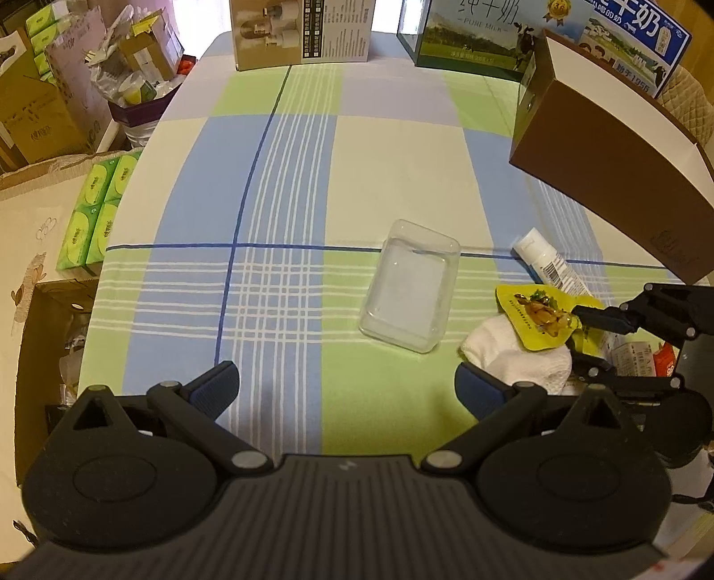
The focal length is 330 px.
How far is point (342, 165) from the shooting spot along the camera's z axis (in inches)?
11.72

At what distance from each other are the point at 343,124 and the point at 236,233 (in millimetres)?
168

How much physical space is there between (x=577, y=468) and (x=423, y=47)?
49.1cm

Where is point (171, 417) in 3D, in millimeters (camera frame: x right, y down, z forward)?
(-46, 34, 72)

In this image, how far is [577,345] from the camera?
8.33 inches

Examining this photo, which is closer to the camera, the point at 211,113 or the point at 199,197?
the point at 199,197

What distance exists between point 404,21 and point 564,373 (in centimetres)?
52.8

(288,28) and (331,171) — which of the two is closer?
(331,171)

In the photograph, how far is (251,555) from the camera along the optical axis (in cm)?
3.6

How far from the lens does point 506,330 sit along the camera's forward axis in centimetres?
21.3

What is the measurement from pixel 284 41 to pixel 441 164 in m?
0.26

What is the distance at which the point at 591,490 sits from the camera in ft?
0.13

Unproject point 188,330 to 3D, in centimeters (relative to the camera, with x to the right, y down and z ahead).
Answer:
(-11.5, 3.2, 22.0)

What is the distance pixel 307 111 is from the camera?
33.0cm

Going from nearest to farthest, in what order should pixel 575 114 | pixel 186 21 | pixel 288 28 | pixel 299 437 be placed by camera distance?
pixel 299 437 < pixel 575 114 < pixel 288 28 < pixel 186 21

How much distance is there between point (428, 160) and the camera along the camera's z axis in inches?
12.24

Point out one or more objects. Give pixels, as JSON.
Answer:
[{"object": "clear box", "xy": [410, 286]}]

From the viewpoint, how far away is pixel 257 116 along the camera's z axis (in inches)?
12.69
